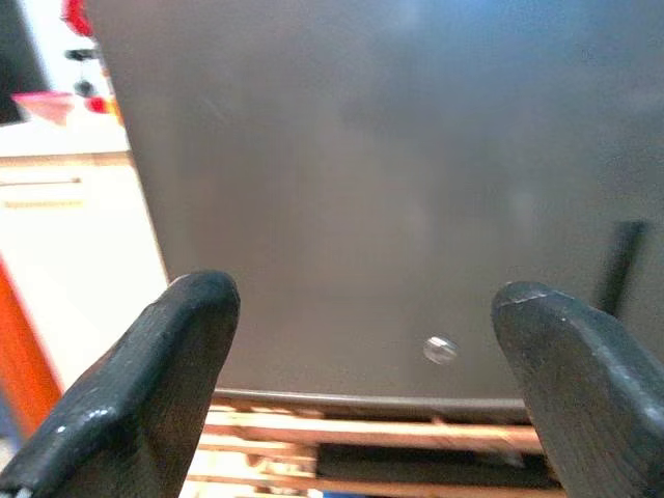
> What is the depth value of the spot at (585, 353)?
I'd estimate 7.0 cm.
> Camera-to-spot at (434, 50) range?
Its depth is about 21.4 cm.
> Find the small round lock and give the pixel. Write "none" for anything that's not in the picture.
(440, 351)
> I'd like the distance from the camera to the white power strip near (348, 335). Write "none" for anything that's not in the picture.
none
